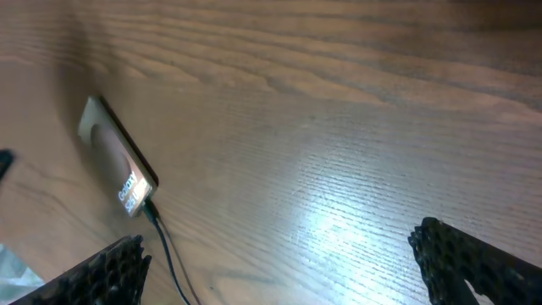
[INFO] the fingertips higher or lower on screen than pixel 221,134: lower
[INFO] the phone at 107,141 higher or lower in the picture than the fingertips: higher
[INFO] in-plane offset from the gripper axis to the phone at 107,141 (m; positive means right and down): [-0.21, 0.07]
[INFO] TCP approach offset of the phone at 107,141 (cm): 26
